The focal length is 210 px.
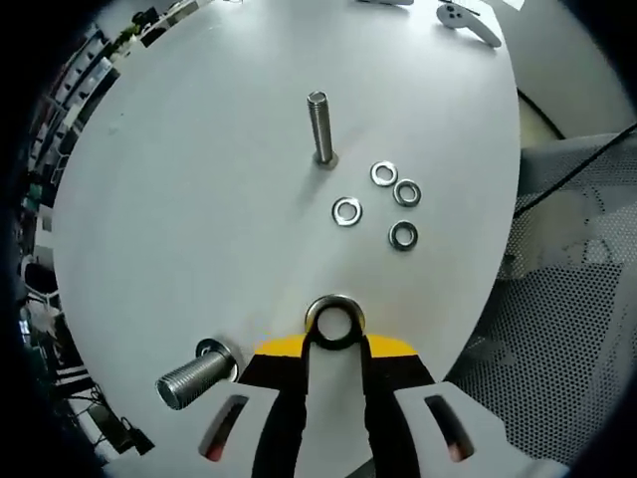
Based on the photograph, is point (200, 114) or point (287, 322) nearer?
point (287, 322)

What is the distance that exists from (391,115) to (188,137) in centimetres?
18.9

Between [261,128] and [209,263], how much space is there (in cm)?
11.3

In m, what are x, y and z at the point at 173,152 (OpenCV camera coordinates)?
(-0.158, -0.089, 0.150)

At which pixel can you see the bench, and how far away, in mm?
(179, 199), 142 mm

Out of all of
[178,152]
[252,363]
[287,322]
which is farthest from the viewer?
[178,152]

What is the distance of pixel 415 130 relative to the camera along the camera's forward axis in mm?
142

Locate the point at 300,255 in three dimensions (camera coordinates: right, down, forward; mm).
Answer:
(-21, 8, 132)

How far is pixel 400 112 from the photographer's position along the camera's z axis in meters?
0.14

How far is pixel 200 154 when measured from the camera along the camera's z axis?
147 millimetres

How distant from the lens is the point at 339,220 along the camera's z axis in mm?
133

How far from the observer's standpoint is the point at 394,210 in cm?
13.4

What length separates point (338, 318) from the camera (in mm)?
126

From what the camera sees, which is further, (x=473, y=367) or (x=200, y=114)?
(x=200, y=114)

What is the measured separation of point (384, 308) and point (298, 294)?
55 mm

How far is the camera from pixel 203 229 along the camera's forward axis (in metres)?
0.14

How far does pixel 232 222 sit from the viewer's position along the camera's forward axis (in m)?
0.14

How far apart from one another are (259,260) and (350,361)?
3.53 inches
